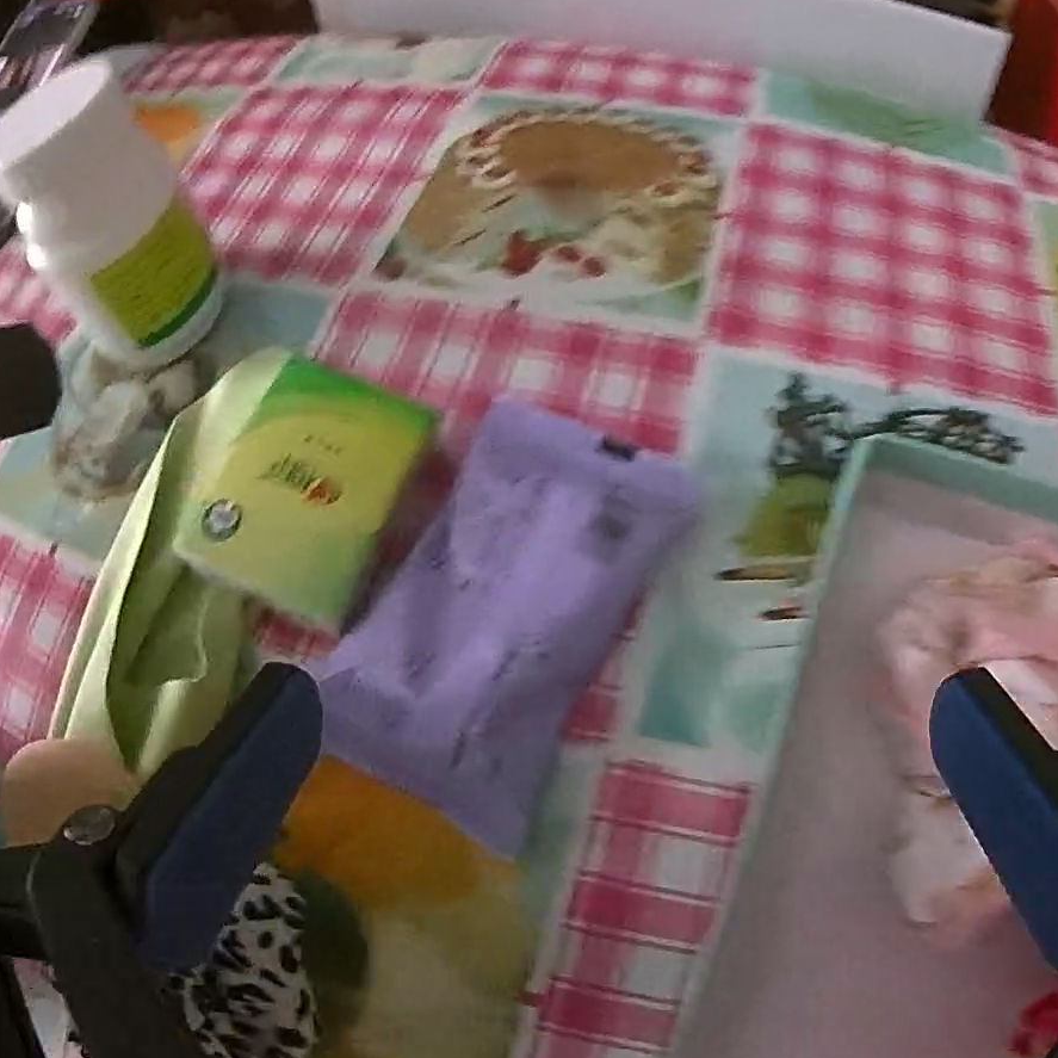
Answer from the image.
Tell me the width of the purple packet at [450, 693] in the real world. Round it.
5 cm.
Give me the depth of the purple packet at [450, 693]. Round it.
15 cm.
